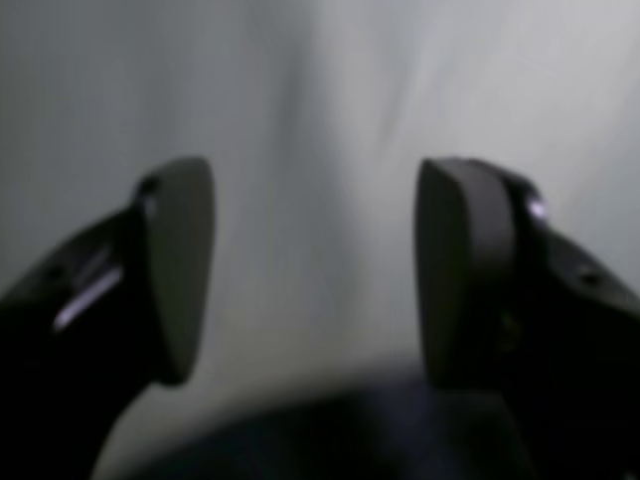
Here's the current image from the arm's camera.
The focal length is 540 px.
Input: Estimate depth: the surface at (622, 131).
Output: 23.5 centimeters
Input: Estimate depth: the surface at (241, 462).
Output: 16.7 centimeters
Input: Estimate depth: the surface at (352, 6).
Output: 23.7 centimeters
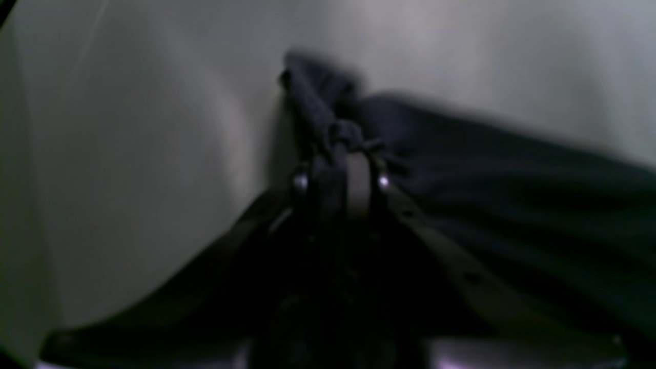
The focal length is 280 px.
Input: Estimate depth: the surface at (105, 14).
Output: 17.1 centimeters
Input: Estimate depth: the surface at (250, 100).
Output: 16.6 centimeters
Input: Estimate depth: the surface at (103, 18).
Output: 17.1 centimeters
